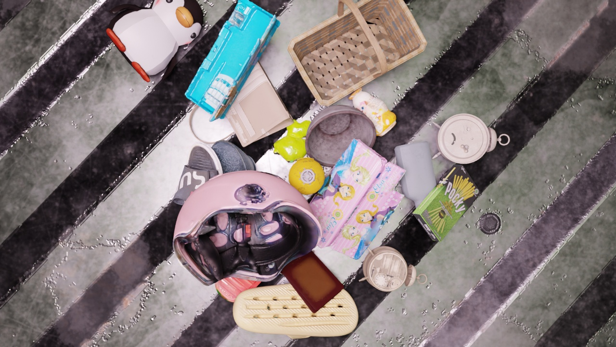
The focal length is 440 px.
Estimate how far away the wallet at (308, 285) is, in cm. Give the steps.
Edge pixels: (294, 259), (329, 301)
Physical span across the line of sight ≈ 11.2 cm
Apparent span = √((329 - 294)² + (301 - 259)²) = 55 px
Depth = focal length × physical span / apparent span = 440 × 11.2 / 55 = 89.6 cm
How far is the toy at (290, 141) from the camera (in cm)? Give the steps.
Edge pixels: (294, 120), (294, 161)
Physical span across the line of sight ≈ 8.7 cm
Apparent span = 161 - 120 = 41 px
Depth = focal length × physical span / apparent span = 440 × 8.7 / 41 = 93.4 cm
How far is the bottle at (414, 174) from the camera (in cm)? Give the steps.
Edge pixels: (405, 144), (417, 206)
Physical span across the line of sight ≈ 13.5 cm
Apparent span = √((417 - 405)² + (206 - 144)²) = 63 px
Depth = focal length × physical span / apparent span = 440 × 13.5 / 63 = 94.3 cm
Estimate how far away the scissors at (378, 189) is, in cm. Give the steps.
Edge pixels: (395, 164), (357, 221)
Physical span across the line of sight ≈ 14.7 cm
Apparent span = √((395 - 357)² + (221 - 164)²) = 69 px
Depth = focal length × physical span / apparent span = 440 × 14.7 / 69 = 93.7 cm
